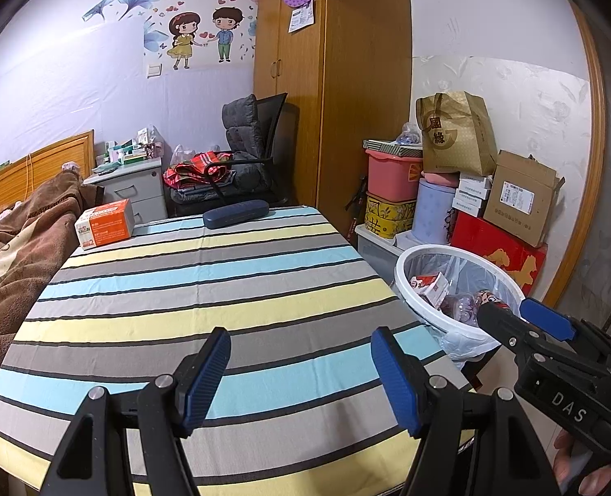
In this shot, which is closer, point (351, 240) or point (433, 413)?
point (433, 413)

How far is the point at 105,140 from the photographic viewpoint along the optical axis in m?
1.048

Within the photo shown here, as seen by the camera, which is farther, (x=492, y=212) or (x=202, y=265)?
(x=492, y=212)

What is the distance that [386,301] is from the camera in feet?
1.005

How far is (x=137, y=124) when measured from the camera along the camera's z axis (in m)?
1.129

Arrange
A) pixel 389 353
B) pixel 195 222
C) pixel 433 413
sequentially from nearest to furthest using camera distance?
pixel 433 413 < pixel 389 353 < pixel 195 222

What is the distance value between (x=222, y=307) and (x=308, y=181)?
0.871 m

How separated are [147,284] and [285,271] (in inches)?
8.10

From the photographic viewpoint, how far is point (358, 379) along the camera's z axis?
0.672 ft

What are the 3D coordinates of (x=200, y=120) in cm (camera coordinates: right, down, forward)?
(-64.7, -80.8, 133.9)

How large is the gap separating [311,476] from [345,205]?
1.099 m

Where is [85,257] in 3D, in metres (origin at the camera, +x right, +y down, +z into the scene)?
(-0.441, 0.009, 0.363)

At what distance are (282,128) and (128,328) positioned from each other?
3.718 feet

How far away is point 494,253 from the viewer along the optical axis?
72.6 cm

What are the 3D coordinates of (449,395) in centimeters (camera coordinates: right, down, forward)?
(4.8, 4.7, 6.3)

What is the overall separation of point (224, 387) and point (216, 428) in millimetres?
42

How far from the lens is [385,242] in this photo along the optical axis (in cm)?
105.6

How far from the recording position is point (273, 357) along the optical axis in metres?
0.225

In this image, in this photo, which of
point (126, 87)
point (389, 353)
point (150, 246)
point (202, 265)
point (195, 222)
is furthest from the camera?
point (126, 87)

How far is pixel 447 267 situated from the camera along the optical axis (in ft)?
1.427

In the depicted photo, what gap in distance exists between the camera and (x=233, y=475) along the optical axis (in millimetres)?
118

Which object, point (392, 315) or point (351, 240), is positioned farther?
point (351, 240)

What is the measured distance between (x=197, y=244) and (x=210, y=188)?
595mm
